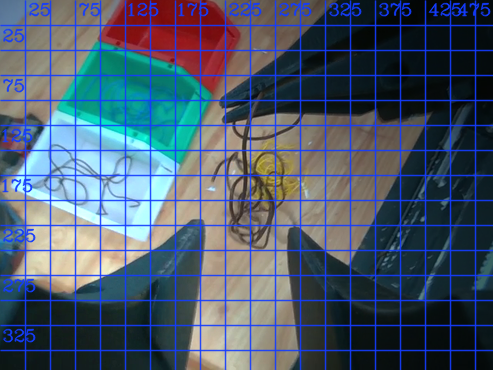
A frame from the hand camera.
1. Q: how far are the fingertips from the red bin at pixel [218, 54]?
43.1 centimetres.
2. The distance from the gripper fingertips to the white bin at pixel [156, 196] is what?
33.6 centimetres.
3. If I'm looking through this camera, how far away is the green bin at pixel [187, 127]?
48.7 centimetres.
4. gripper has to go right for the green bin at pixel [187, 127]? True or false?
False.
